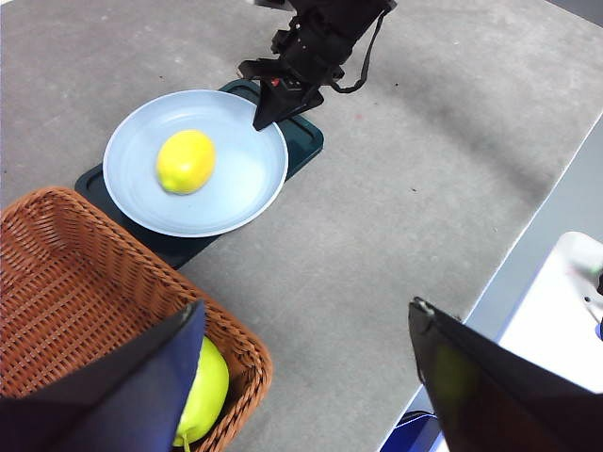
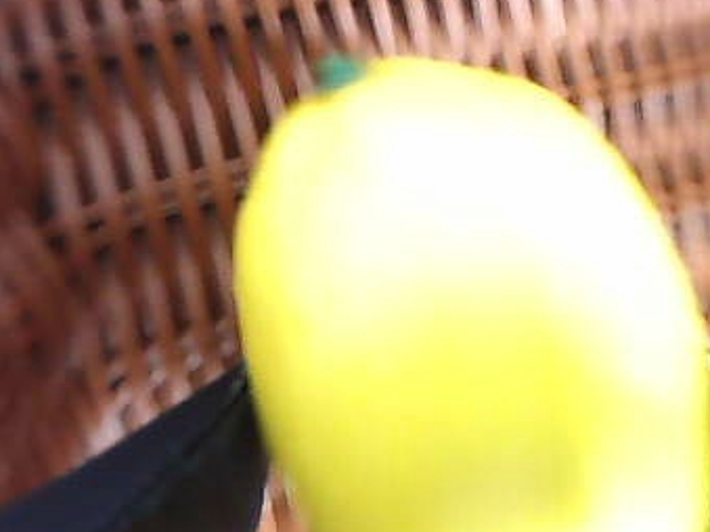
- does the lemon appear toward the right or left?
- right
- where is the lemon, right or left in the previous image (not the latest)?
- left
